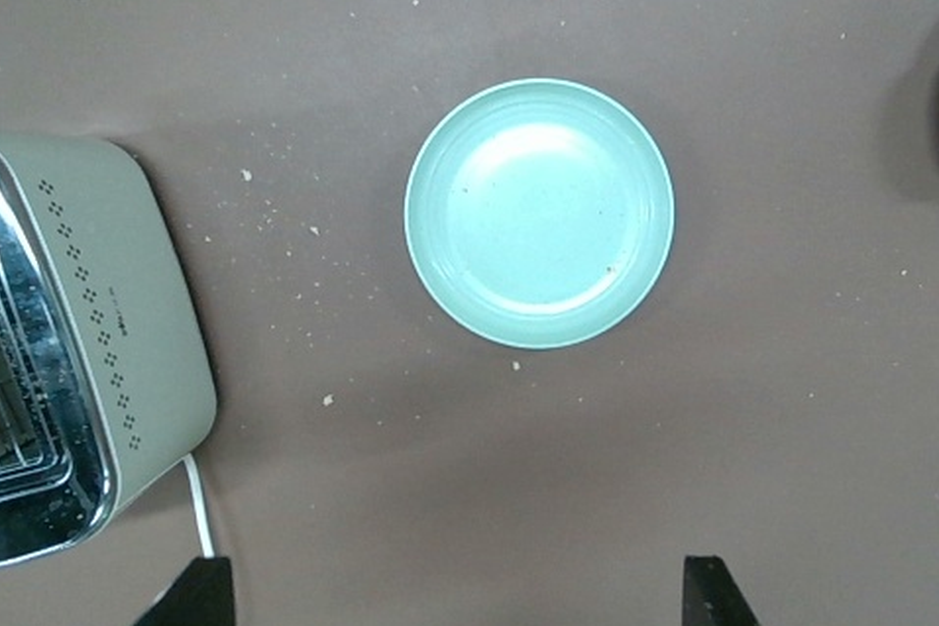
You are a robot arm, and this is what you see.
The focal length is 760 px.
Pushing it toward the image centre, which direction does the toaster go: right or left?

Right

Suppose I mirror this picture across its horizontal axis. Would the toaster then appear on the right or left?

Left

